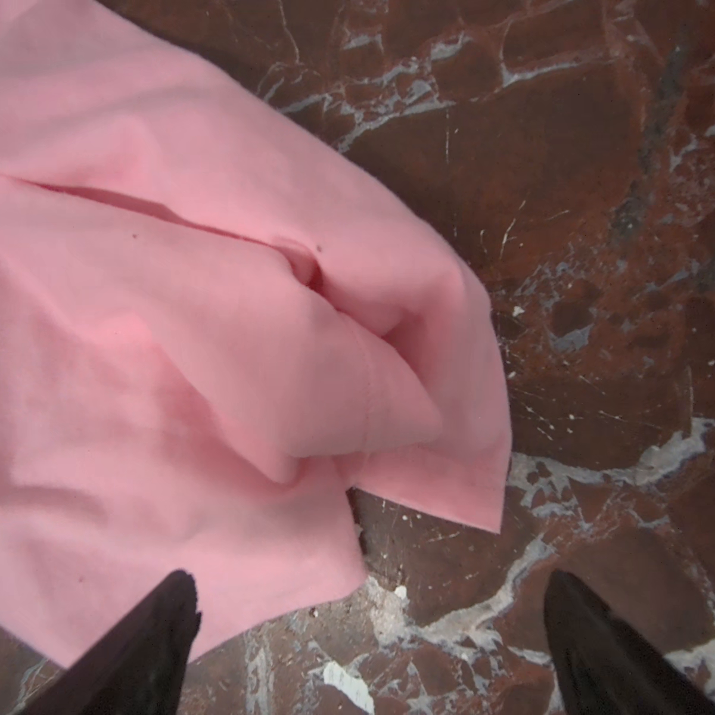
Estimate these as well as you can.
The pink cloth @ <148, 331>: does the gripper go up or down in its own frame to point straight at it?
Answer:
up
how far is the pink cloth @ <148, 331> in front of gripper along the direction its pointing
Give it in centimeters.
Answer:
5.8 centimeters
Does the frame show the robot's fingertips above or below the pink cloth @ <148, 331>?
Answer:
below
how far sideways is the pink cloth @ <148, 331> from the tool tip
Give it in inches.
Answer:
2.7 inches to the left
